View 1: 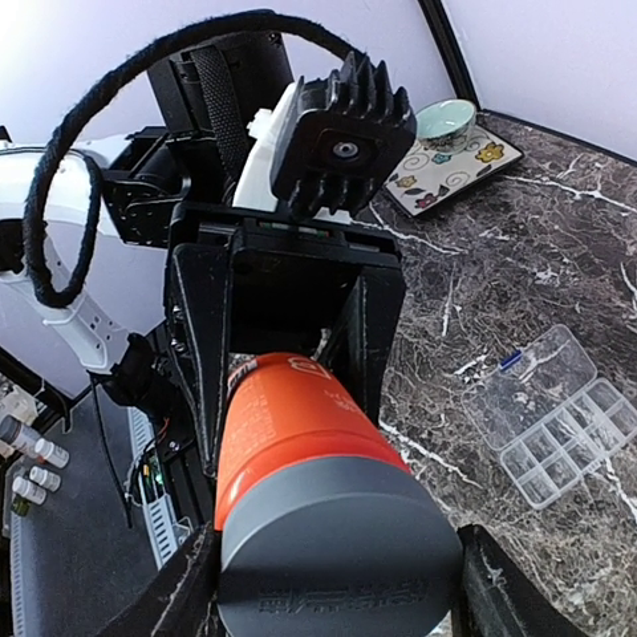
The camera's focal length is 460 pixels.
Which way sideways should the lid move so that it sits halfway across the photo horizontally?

left

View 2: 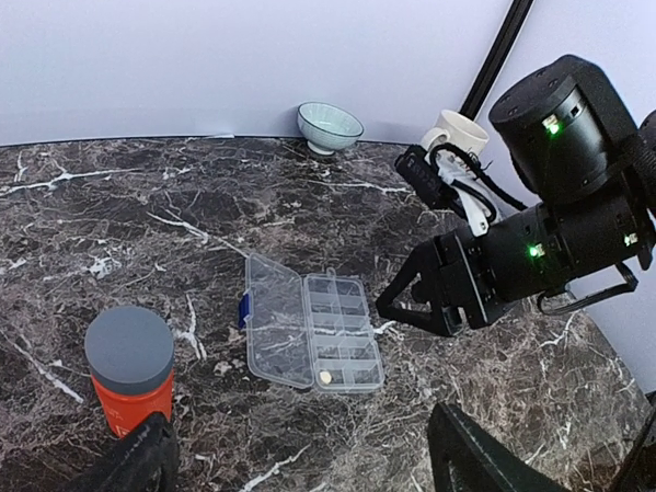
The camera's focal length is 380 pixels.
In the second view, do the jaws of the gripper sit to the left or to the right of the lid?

right

